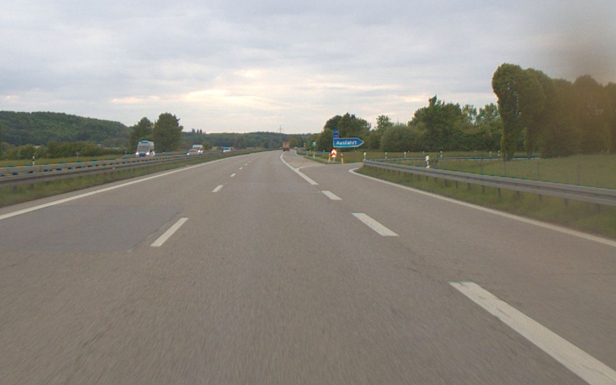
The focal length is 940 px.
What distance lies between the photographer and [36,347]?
7.24 m

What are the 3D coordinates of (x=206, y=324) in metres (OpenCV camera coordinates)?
(-0.89, 1.10, 8.26)

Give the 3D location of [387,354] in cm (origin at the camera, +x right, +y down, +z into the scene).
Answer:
(60, 116, 714)

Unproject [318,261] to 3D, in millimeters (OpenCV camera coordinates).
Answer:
(143, 897, 12827)

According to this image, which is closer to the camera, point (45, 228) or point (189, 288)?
point (189, 288)

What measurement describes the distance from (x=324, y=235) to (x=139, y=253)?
4.28 m

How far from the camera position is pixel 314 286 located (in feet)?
34.7

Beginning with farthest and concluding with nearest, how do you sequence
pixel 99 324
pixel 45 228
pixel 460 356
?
pixel 45 228
pixel 99 324
pixel 460 356

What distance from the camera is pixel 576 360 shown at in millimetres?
7016

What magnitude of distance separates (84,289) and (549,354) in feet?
16.9

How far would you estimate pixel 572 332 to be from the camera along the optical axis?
8.07 metres

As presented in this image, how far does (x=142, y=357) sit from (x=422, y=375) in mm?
2044

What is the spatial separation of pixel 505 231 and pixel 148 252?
24.4 feet

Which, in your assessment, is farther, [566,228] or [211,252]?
[566,228]

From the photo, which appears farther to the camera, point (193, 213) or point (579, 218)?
point (193, 213)

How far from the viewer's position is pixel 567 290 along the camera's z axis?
34.4 feet

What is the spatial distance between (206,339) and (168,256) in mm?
5811

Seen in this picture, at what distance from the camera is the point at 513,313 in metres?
8.99

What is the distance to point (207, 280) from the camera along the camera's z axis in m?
11.1

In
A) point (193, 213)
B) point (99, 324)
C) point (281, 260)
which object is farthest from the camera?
point (193, 213)

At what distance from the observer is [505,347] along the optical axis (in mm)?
7502

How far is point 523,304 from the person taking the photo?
9460 millimetres

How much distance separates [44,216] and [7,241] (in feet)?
18.8
